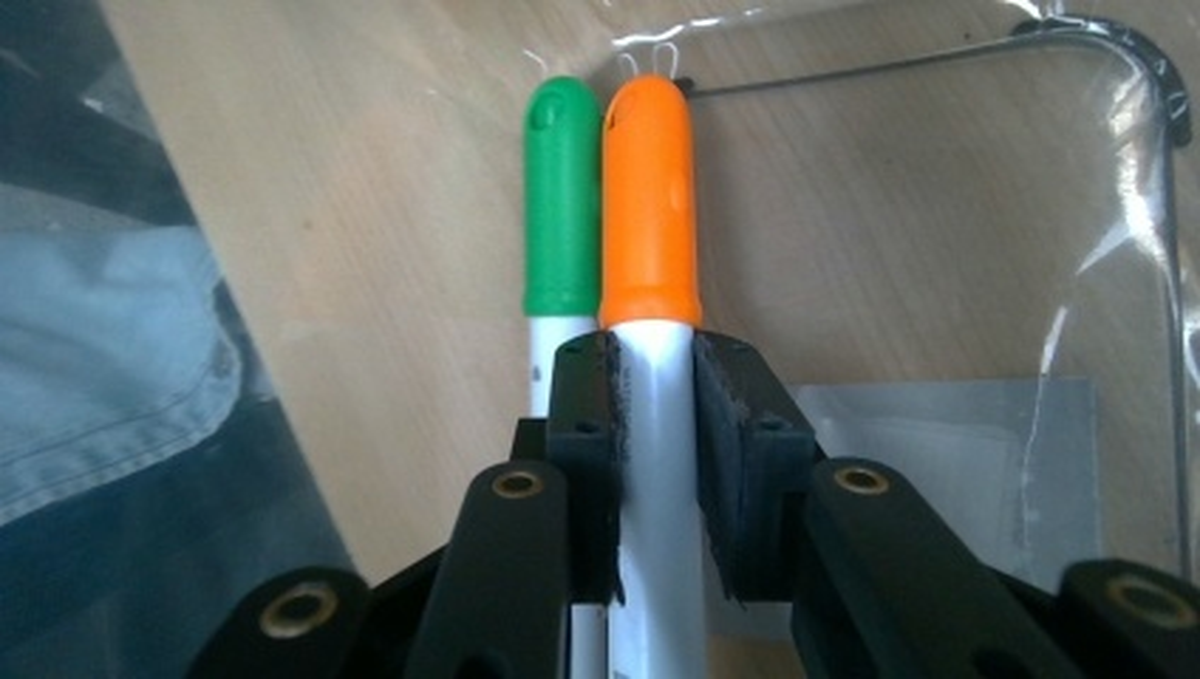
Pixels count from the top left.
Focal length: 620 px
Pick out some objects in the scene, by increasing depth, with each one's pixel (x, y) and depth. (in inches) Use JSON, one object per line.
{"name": "clear plastic case", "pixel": [997, 205], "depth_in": 4.4}
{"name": "green marker", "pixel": [561, 123], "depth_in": 4.8}

